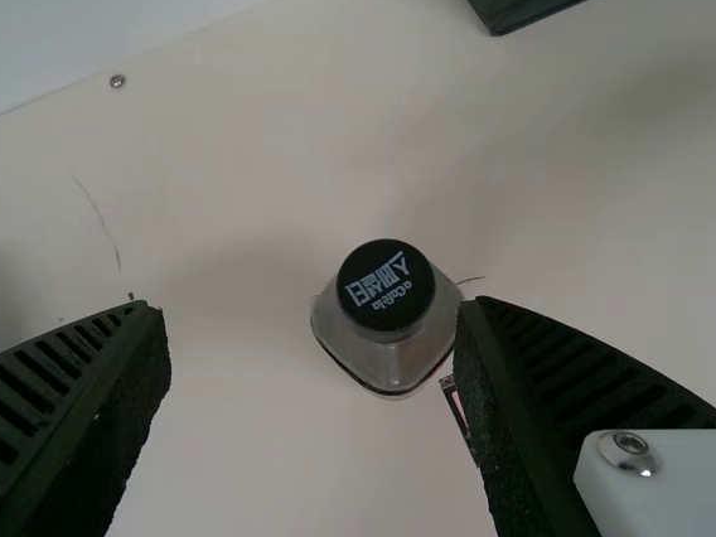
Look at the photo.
Query: Is point column 245, row 15 nearer the camera than point column 697, row 228, or is it the reverse?
Result: point column 697, row 228
Query: How far are point column 212, row 20 and point column 245, row 15 from each other (cm)? Digits only.
Result: 3.0
Query: Give me the depth of point column 106, row 75. Measure in cm. Digits only.
Result: 44.3
